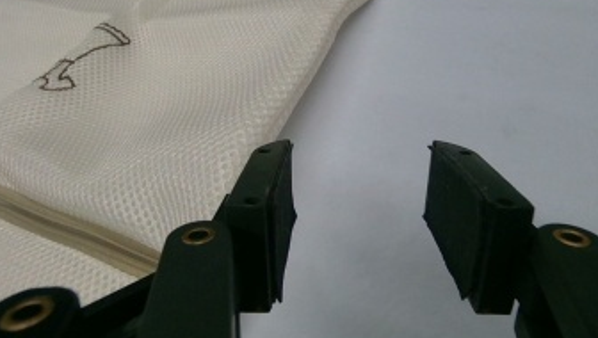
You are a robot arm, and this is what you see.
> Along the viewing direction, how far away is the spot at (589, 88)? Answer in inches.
7.1 inches
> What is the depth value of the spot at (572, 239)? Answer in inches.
2.6 inches
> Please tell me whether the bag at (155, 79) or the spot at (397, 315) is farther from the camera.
the bag at (155, 79)
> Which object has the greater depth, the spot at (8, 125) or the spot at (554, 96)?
the spot at (8, 125)
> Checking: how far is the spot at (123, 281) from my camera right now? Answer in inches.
7.1 inches
